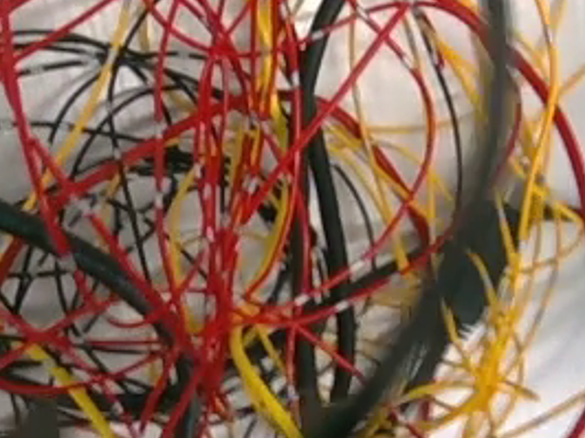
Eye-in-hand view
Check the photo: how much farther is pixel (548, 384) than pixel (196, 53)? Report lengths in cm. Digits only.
5.7

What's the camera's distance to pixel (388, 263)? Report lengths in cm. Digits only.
25.9

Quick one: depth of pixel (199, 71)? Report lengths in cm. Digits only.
23.4

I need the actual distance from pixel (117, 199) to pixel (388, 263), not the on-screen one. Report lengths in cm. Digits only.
8.2

